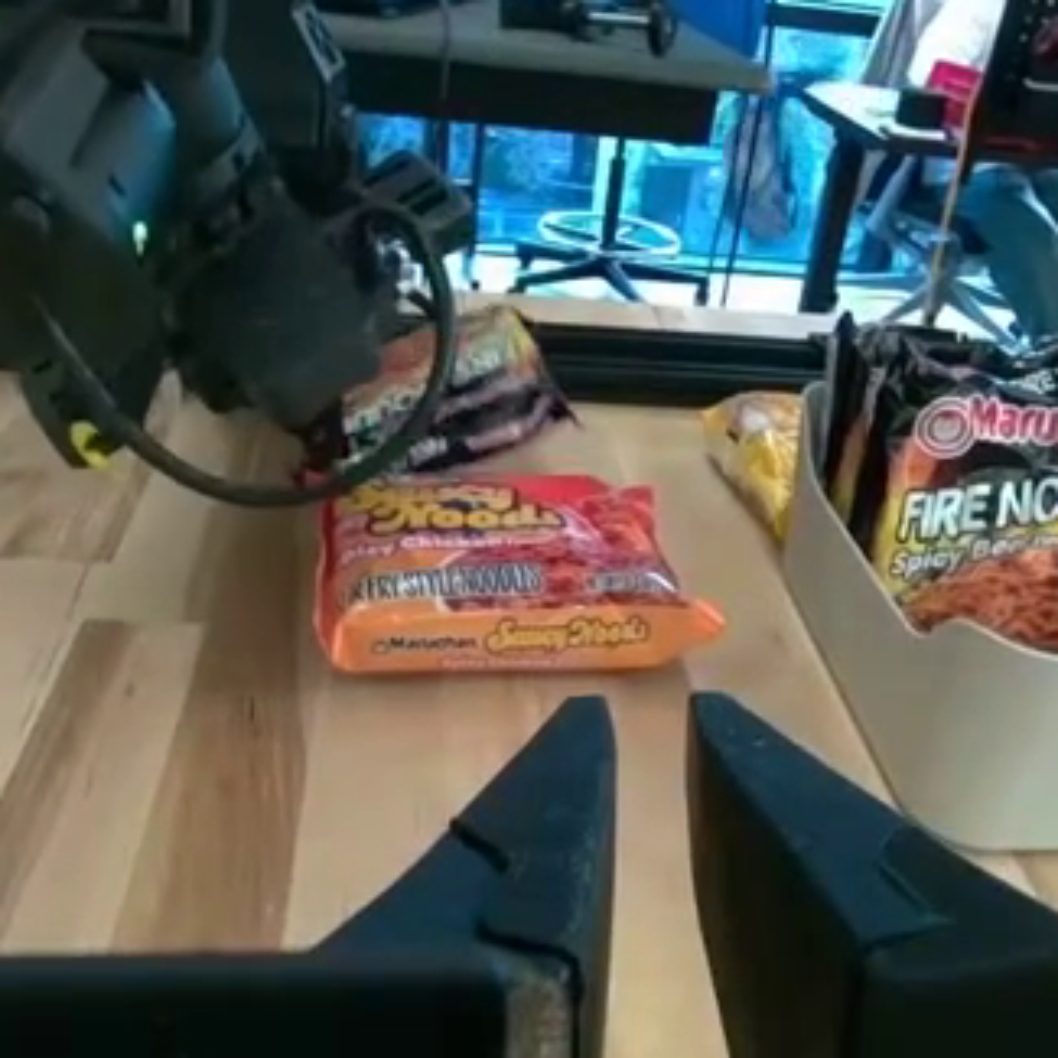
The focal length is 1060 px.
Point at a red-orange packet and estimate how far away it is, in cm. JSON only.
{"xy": [493, 571], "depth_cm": 37.1}
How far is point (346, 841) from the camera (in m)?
0.311
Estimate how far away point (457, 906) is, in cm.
6.3
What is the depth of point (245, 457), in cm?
50.6
